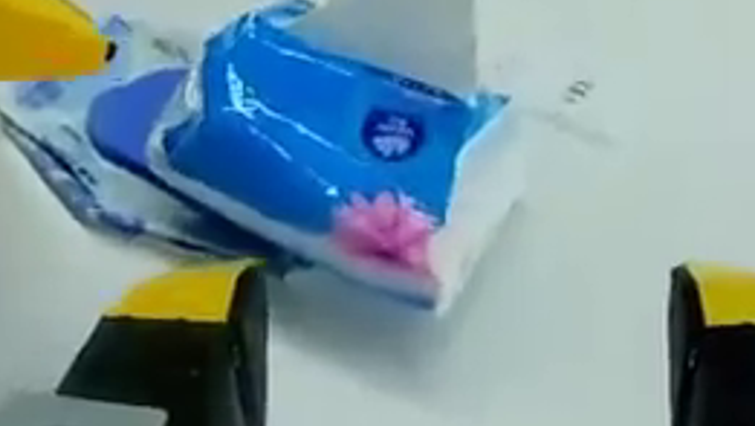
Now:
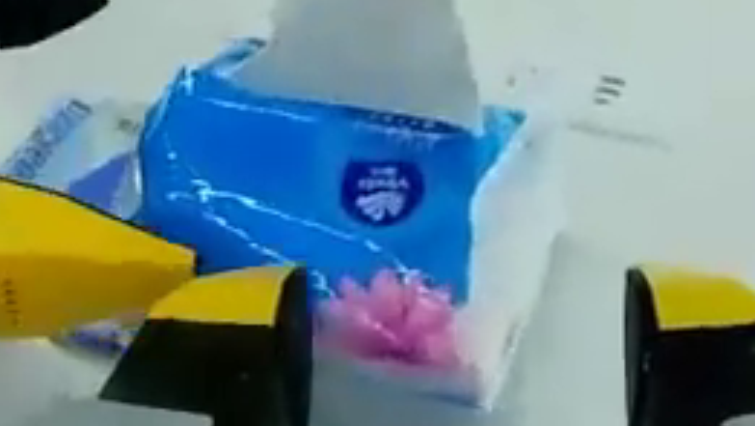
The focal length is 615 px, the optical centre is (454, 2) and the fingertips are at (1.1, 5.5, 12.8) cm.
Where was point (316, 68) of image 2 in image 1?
[358, 35]
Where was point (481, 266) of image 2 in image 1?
[456, 206]
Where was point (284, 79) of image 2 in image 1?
[331, 39]
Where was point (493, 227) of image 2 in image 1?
[469, 179]
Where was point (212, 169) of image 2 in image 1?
[266, 95]
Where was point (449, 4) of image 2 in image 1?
[471, 11]
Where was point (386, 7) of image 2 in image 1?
[421, 4]
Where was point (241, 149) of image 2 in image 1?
[289, 84]
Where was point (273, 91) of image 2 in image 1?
[320, 45]
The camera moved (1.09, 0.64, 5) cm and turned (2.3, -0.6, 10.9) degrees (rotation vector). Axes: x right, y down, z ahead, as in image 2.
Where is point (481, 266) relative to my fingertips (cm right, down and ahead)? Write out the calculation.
Match in image 1: (456, 206)
Lens distortion: too large to triangulate
Depth ~ 13.8 cm
Right of the camera ~ 0.7 cm
Down from the camera ~ 6.4 cm
Offset = (right, down, depth) - fingertips = (0.7, 6.4, 13.8) - (1.1, 5.5, 12.8) = (-0.4, 0.9, 1.0) cm
Between the fingers? maybe
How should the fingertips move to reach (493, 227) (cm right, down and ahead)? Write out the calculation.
Match in image 1: (469, 179)
Lens distortion: too large to triangulate
Depth ~ 14.7 cm
Right of the camera ~ 1.0 cm
Down from the camera ~ 5.7 cm
Offset = (right, down, depth) - fingertips = (1.0, 5.7, 14.7) - (1.1, 5.5, 12.8) = (-0.1, 0.2, 1.9) cm
Between the fingers? no
